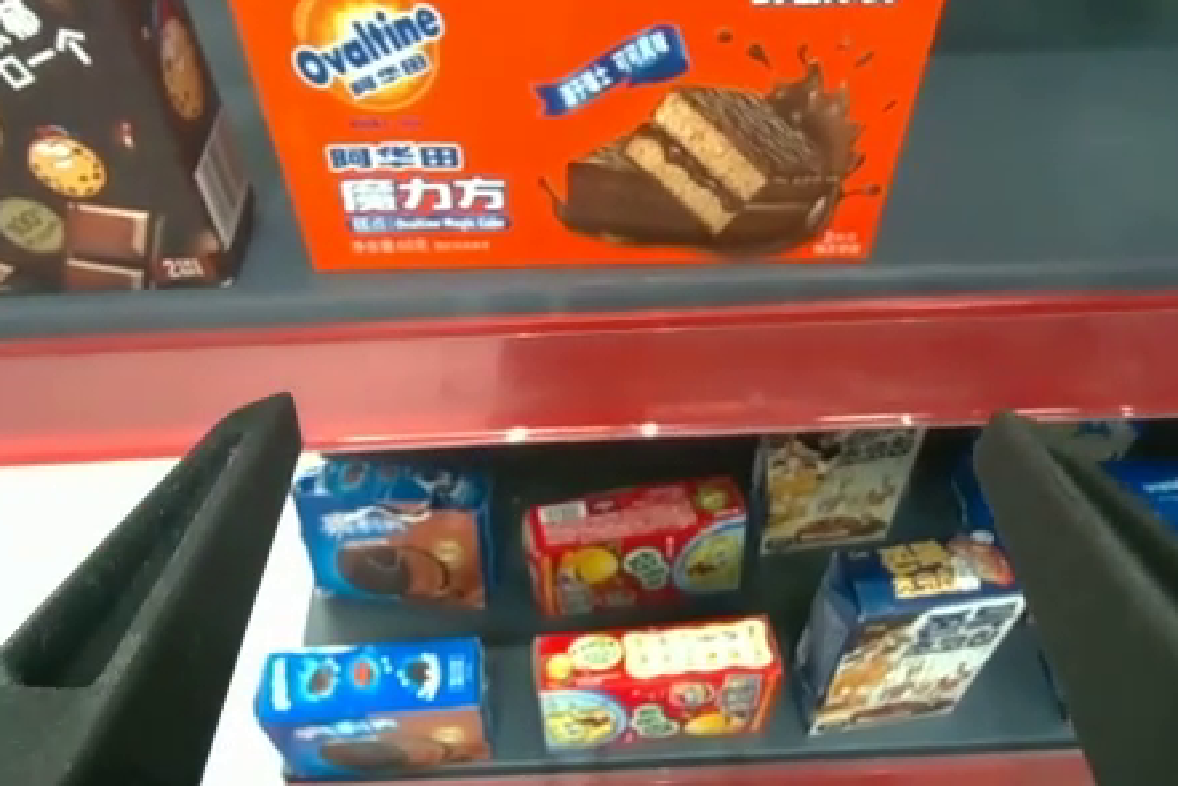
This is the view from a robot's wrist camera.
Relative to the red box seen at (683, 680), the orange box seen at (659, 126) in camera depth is closer.
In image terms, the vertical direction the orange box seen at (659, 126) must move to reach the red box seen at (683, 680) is down.
